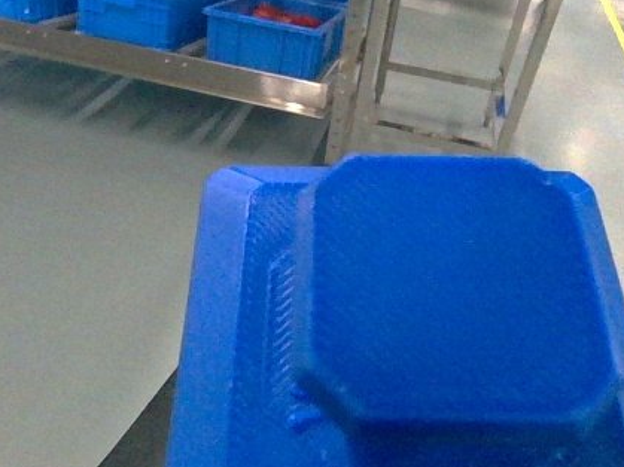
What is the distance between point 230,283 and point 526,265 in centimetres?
3.1

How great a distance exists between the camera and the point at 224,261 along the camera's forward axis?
6.6 cm

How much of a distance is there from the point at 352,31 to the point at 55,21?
94.2 cm

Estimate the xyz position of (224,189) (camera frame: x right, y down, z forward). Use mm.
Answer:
(-10, -5, 70)

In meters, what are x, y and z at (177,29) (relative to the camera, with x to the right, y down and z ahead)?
(-0.423, -0.650, 1.898)

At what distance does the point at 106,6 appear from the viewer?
1.830 meters

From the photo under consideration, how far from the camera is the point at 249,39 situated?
5.701ft

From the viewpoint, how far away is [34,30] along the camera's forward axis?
1848 millimetres

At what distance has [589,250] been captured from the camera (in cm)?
6.0

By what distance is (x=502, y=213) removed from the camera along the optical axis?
2.41 inches

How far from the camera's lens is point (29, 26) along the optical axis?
184.2 cm

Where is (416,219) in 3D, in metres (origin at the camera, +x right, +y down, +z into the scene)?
(0.011, -0.001, 0.060)

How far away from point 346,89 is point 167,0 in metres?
0.597

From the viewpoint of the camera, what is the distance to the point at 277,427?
6.3 centimetres

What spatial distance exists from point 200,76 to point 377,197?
6.054 feet

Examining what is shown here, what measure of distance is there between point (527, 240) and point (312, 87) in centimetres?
174.5

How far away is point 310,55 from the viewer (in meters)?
1.716

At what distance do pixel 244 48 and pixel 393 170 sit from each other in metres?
1.788
